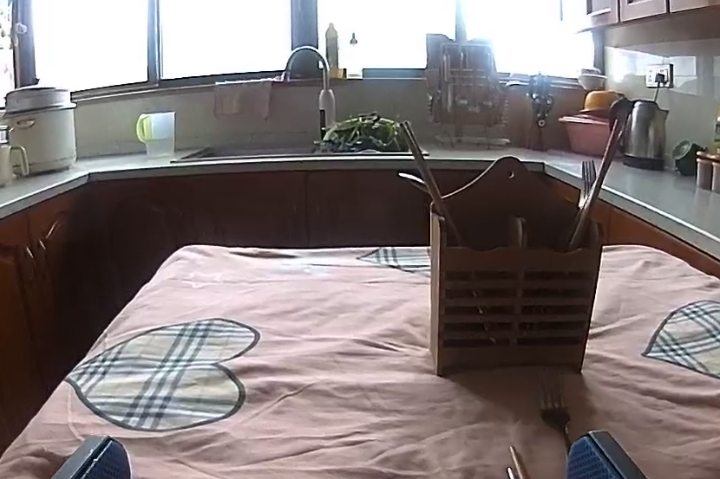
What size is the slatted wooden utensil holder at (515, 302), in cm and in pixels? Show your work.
Real span ≈ 18.6 cm
Edges: (516, 161), (516, 365)
Span in pixels = 365 − 161 = 204 px
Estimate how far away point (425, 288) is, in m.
0.66
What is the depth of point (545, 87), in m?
1.79
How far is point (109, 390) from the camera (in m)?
0.42
